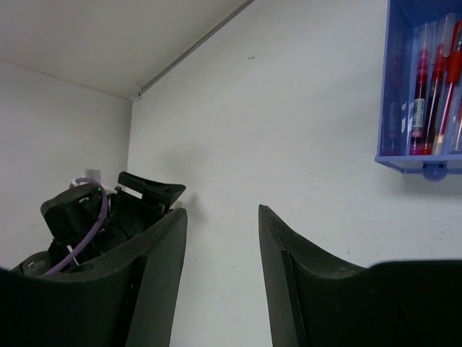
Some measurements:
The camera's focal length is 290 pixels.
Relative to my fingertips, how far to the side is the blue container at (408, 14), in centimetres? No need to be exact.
right by 19
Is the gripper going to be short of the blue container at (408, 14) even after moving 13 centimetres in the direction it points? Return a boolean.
true
